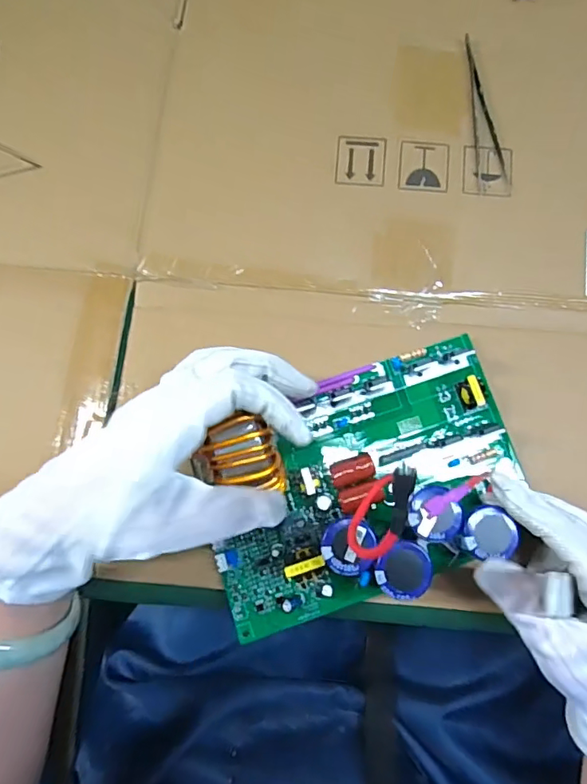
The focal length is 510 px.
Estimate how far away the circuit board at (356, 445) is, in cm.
29.6
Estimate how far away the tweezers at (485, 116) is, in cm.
38.5
